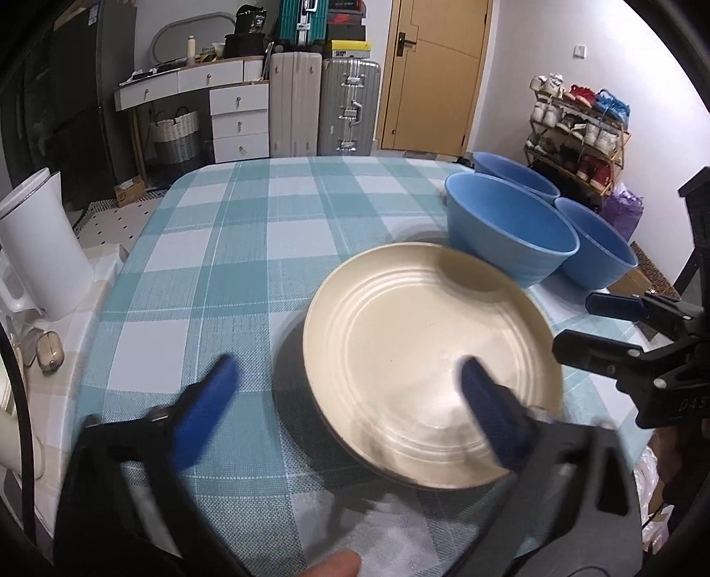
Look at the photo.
need distance point 158,375 to the checked bench at 222,248
In cm, please.

Roughly 19.7 cm.

The checked bench at 222,248 vs point 323,363: how much deeper into the scene is the first (cm)?

Roughly 14.1 cm farther from the camera.

Can you tell how far point 331,247 is from the camera (cm)?

36.7 cm.

Tell me which of point 474,122 and point 124,314 sits nearer to the lens.

Point 124,314 sits closer.

distance from camera to point 420,88 (cm)?

Around 216.6 cm.

I want to know how far point 523,360 is from point 323,363. In cm, please.

About 19.9 cm apart.

